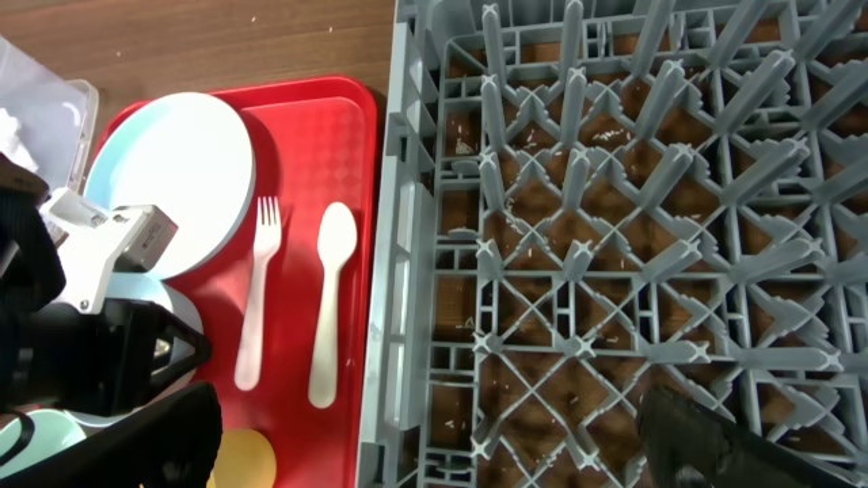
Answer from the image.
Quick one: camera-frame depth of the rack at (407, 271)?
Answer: About 27.0 cm.
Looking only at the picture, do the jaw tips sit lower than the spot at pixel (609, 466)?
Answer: No.
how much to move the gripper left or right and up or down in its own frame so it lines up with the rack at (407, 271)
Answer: The in-plane displacement from the gripper axis to the rack at (407, 271) amounts to 1.5 cm to the left and 5.7 cm down.
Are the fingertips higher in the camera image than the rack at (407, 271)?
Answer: No.
